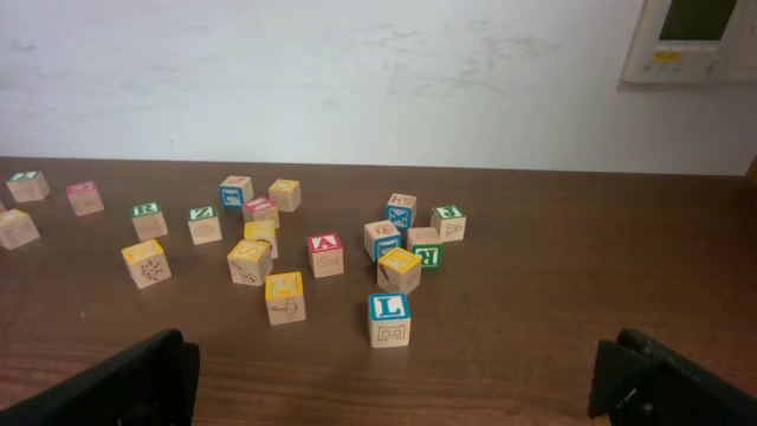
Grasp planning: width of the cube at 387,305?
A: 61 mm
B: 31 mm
B
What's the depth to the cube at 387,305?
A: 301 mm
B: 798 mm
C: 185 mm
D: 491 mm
A
